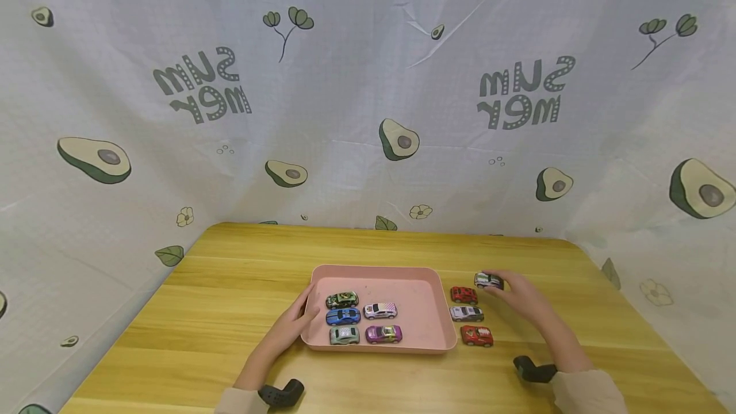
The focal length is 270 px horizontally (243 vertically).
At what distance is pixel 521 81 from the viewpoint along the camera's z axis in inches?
18.93

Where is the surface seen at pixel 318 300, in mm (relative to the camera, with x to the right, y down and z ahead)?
(-79, 215, 551)

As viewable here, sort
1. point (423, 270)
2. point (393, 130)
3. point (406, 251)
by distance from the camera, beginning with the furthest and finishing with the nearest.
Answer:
point (406, 251)
point (423, 270)
point (393, 130)

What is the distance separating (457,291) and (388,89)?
0.467 metres

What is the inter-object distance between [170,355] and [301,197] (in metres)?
0.420

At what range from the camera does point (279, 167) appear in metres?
0.613

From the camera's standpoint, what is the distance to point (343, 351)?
46.7 cm

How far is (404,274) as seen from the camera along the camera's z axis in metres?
0.596

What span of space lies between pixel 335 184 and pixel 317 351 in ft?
1.276

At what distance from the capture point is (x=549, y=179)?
1.957ft

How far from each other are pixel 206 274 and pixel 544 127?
2.581 feet

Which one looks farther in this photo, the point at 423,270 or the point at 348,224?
the point at 348,224

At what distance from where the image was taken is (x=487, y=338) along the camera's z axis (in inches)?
18.74

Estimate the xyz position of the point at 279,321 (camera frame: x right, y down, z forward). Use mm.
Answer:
(-136, 224, 472)

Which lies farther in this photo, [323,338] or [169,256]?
[169,256]

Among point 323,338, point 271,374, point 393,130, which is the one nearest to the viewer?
point 271,374

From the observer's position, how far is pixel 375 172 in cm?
61.4

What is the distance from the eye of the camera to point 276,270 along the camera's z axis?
24.29 inches

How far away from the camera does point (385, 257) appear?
63.5cm

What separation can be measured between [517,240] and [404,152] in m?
0.413

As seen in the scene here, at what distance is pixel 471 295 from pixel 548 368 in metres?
0.173

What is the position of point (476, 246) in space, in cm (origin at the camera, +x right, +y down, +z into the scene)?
(30.4, 11.3, 68.4)

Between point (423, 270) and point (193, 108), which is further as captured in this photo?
point (423, 270)
